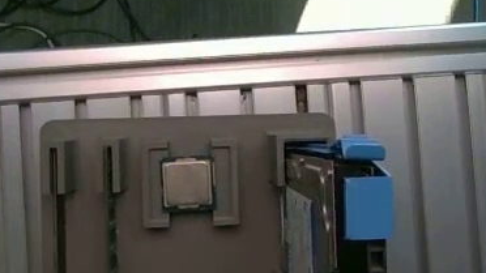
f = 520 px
Counting the processor chip at x=186, y=180 and the blue rail at x=366, y=201, how many lie further left in the image than the blue rail at x=366, y=201: none or one?
(A) none (B) one
-> B
Dragging both straight at the camera, does the blue rail at x=366, y=201 reach it before the processor chip at x=186, y=180?
(A) no (B) yes
-> B
When a scanner sweeps this picture from top to bottom, does it reach the blue rail at x=366, y=201 later than the disk at x=303, y=243?
(A) no (B) yes
-> A
Which direction, right or left, in the image should the disk at x=303, y=243 be carried to place it onto the processor chip at x=186, y=180?
(A) left (B) right
-> A
